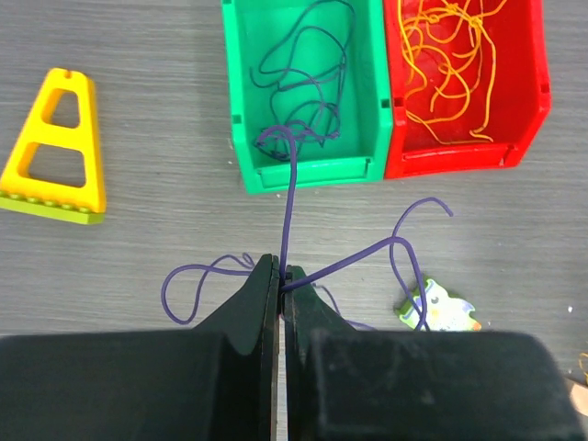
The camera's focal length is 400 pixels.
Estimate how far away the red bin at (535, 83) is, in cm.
30.9
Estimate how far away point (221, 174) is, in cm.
37.9
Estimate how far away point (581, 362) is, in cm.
38.9
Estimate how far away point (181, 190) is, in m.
0.380
